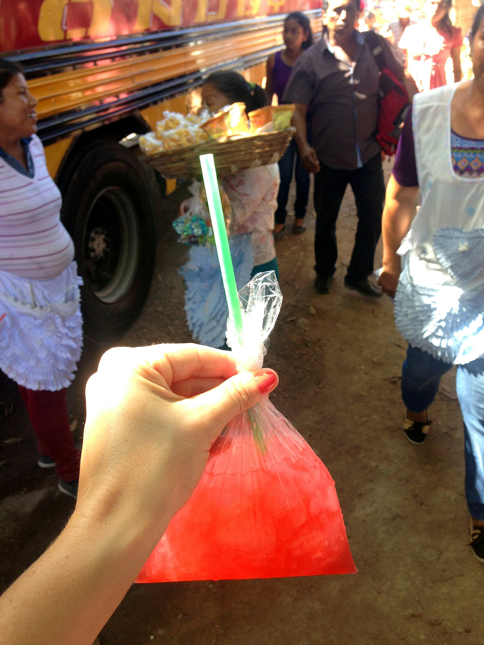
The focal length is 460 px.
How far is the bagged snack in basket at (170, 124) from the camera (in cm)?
199.7
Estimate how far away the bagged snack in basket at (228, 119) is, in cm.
193.2
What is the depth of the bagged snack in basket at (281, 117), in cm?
201.4
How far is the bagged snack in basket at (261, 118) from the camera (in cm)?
201.8
